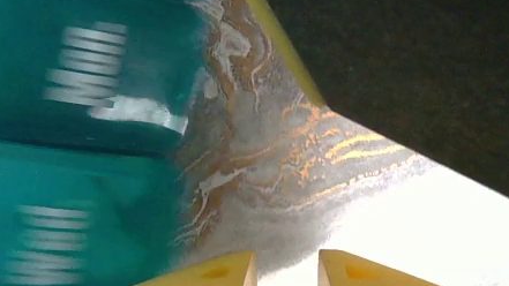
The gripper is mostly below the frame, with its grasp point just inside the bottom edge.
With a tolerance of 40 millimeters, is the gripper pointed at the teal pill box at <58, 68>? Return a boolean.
False
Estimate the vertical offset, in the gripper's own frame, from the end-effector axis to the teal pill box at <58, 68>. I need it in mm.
It's 36 millimeters up in the gripper's frame.
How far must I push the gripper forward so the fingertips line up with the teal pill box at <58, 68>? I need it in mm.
22 millimeters in the pointing direction.
